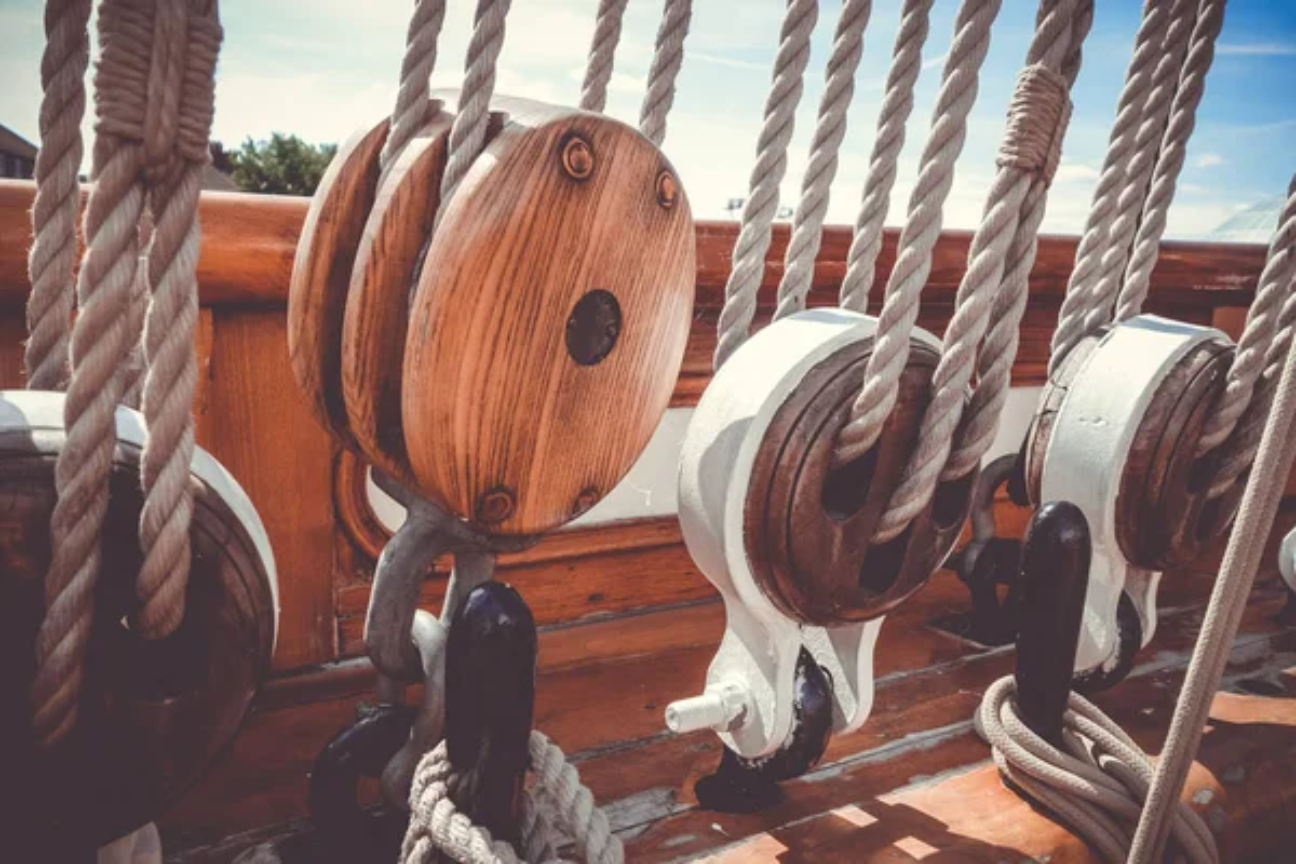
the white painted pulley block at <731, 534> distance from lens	77.6 centimeters
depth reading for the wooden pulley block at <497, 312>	69.6 centimeters
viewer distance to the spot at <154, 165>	61.0 centimeters
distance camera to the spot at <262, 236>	96.9 centimeters
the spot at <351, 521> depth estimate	107.6 centimeters
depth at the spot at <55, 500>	60.9 centimeters
